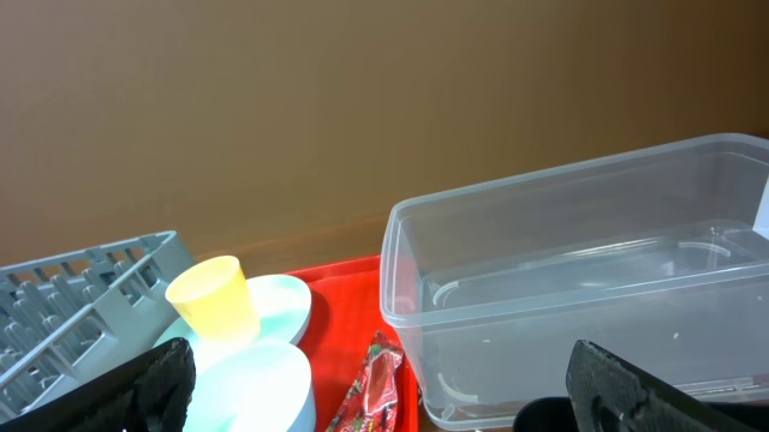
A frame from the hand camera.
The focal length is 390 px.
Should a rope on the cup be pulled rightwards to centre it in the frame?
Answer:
Yes
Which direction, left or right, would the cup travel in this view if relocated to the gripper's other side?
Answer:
Right
